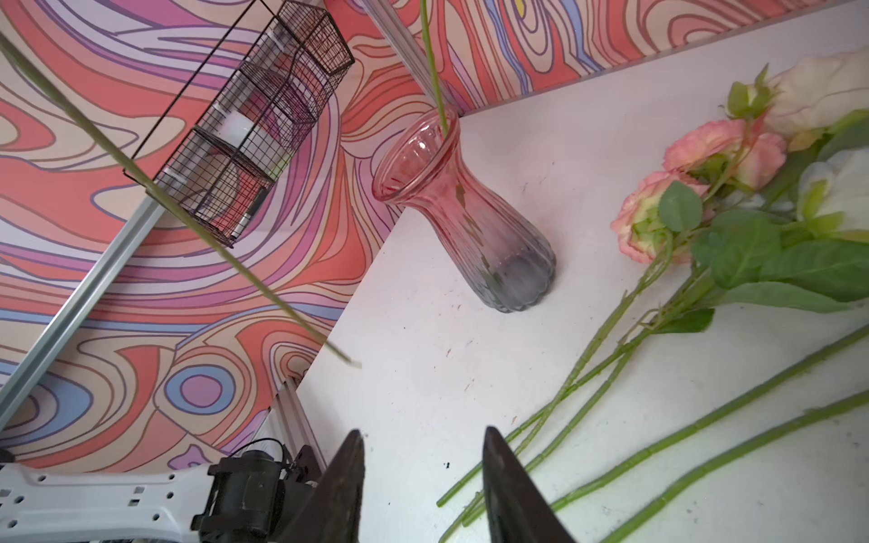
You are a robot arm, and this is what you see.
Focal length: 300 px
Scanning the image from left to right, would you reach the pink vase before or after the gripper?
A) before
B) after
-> B
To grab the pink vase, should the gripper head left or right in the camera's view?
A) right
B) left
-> A
